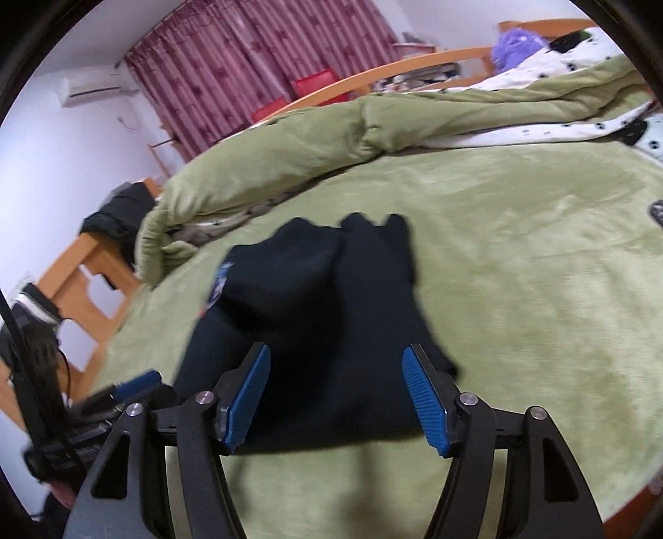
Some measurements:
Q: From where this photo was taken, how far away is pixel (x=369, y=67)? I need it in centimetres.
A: 168.8
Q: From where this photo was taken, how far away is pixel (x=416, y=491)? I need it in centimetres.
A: 12.4
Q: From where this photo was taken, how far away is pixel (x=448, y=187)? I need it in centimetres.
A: 37.3
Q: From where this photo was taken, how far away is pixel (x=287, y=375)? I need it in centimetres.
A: 19.5
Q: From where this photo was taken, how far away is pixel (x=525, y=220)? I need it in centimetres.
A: 24.4
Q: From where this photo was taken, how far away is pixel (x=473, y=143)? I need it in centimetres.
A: 44.6
